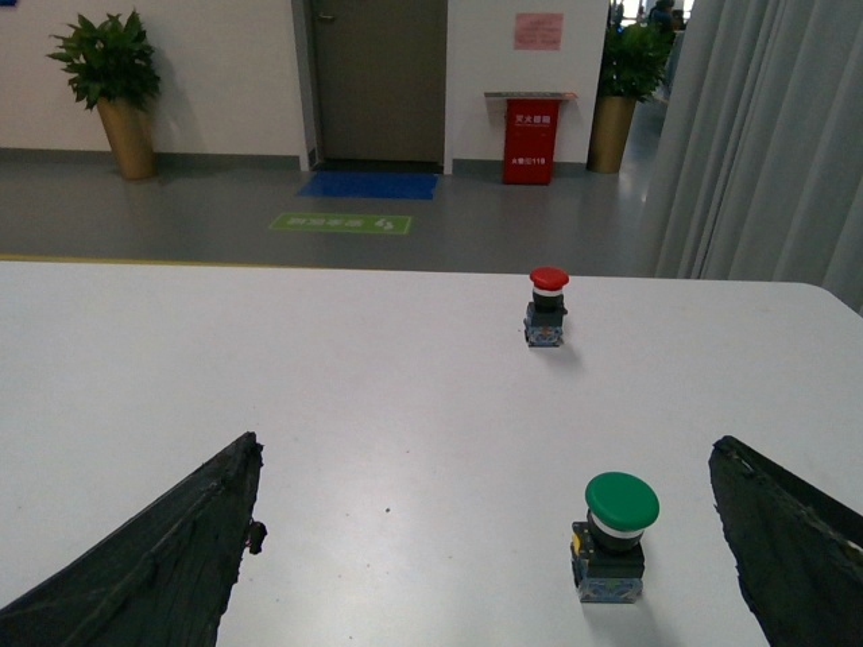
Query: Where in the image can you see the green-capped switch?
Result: 615,537
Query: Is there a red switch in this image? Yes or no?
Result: Yes
